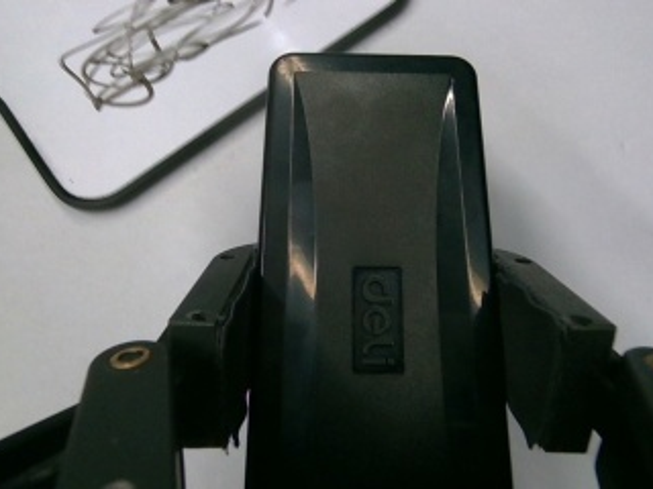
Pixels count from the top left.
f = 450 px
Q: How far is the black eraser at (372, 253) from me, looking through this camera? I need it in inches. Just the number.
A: 3.1
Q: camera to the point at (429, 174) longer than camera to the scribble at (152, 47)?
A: nope
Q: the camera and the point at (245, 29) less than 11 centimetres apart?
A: nope
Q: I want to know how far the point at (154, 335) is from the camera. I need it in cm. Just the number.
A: 14.1
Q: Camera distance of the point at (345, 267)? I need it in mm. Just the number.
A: 78
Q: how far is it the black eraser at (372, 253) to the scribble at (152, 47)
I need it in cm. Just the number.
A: 14.4
